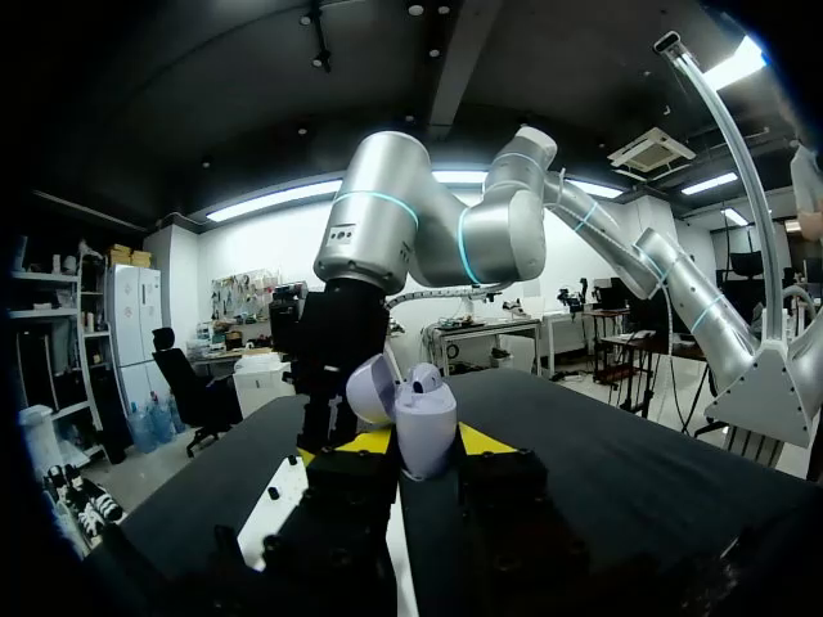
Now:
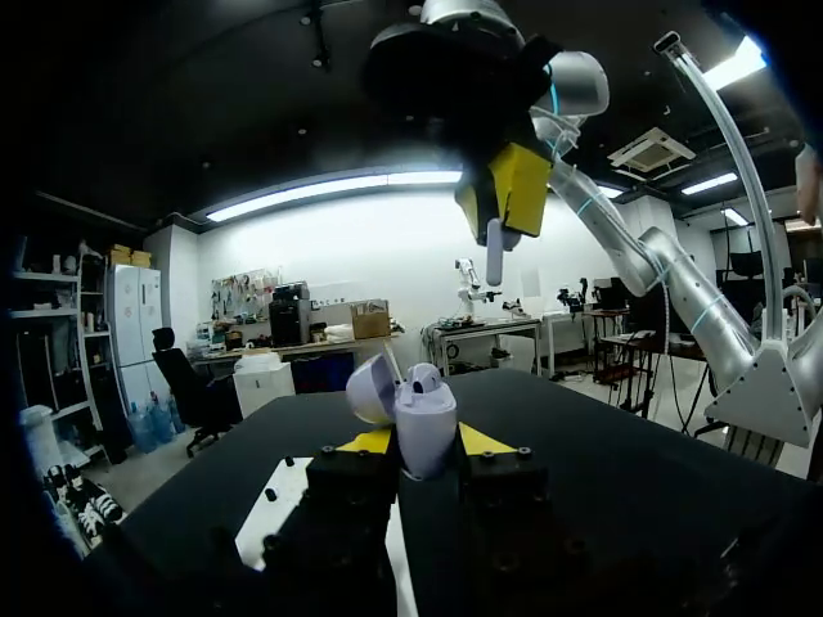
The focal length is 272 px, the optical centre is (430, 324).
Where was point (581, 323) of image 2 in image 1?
[581, 323]
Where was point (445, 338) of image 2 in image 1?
[445, 338]
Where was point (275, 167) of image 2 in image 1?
[275, 167]
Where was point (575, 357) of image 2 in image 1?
[575, 357]
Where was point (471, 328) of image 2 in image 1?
[471, 328]
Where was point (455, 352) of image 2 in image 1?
[455, 352]
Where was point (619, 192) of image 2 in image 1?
[619, 192]
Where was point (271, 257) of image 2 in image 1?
[271, 257]
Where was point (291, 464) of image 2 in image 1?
[294, 463]
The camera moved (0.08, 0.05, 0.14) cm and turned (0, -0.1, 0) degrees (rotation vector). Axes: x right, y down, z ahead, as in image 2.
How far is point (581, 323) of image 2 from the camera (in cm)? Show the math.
Match in image 1: (581, 323)
Lens distortion: too large to triangulate
Depth ≈ 332.1 cm
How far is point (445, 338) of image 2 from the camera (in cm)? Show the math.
Match in image 1: (445, 338)
Lens distortion: small
Corrected for the turn = (445, 338) rotated by (0, 0.1, 0) degrees = (445, 338)
Shift in x = 445 - 445 = 0 px, too small to triangulate
Depth ≈ 230.8 cm
